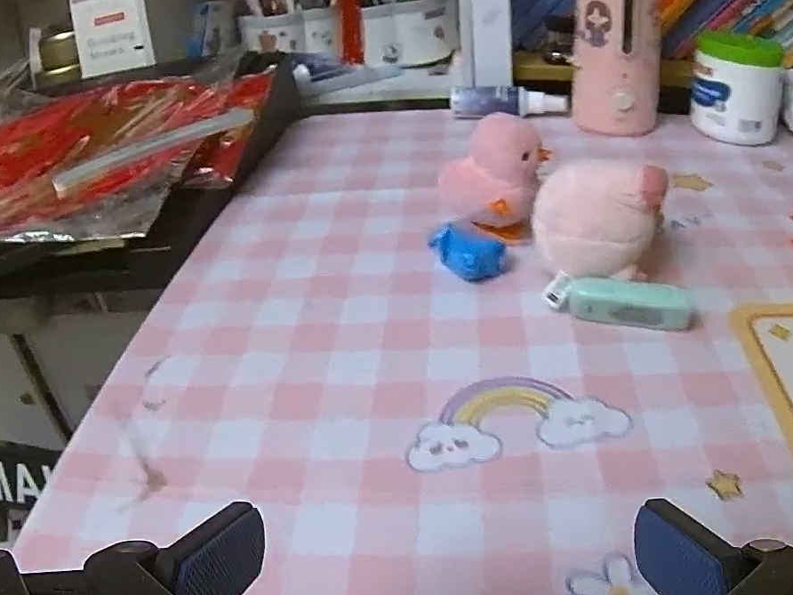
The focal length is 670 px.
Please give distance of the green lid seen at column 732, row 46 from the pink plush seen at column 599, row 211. about 37.0 centimeters
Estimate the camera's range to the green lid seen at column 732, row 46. about 57.4 centimeters
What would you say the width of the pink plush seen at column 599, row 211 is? about 7.3 centimeters
